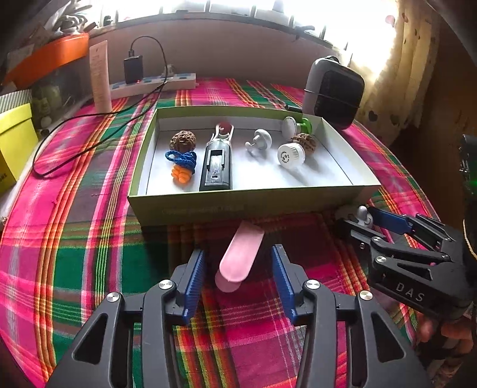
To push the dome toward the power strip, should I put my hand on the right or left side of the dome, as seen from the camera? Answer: right
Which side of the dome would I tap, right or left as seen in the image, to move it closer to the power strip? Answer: right
